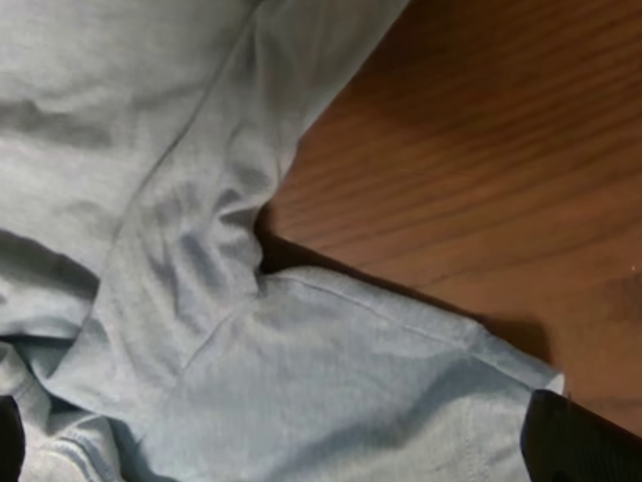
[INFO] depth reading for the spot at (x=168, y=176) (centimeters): 18.5
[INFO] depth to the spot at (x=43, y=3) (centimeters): 17.4
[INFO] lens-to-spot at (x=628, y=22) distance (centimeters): 17.6
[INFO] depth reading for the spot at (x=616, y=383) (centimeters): 20.0
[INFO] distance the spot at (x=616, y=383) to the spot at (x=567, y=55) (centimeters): 12.0
